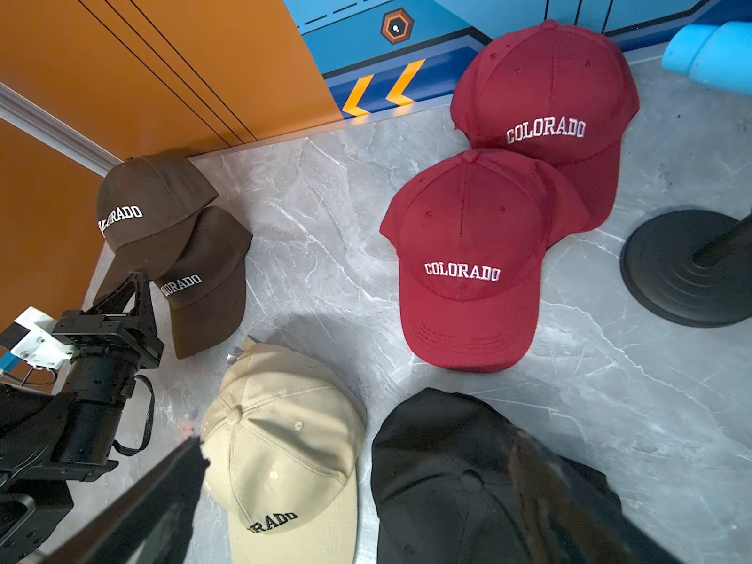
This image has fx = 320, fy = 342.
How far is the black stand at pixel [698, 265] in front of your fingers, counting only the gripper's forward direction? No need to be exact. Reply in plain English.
Around 219 millimetres to go.
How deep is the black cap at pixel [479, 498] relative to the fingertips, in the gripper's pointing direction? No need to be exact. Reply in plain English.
That'd be 84 millimetres.
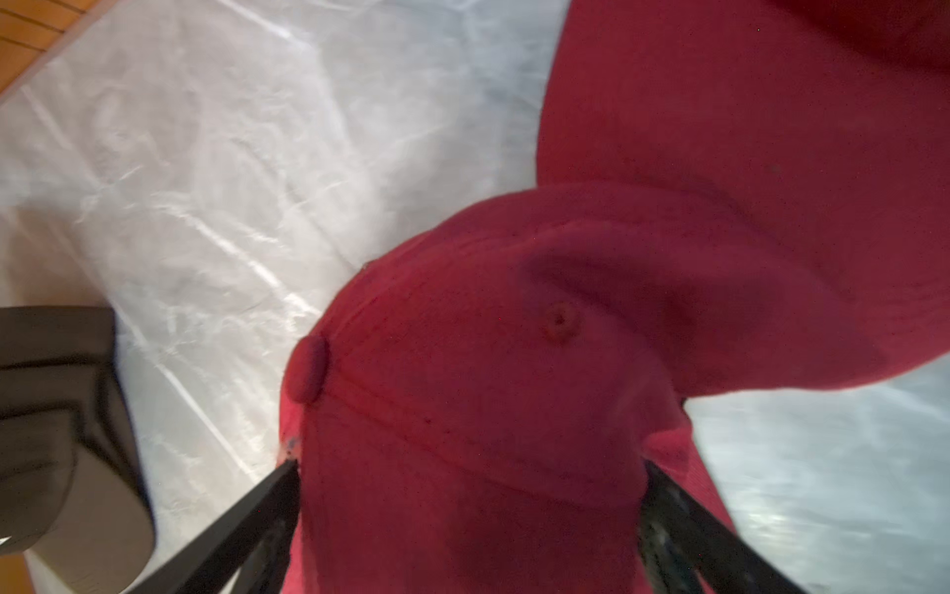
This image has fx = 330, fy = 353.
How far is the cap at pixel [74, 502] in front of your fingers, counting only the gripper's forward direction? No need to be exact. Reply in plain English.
Around 101 millimetres to go.
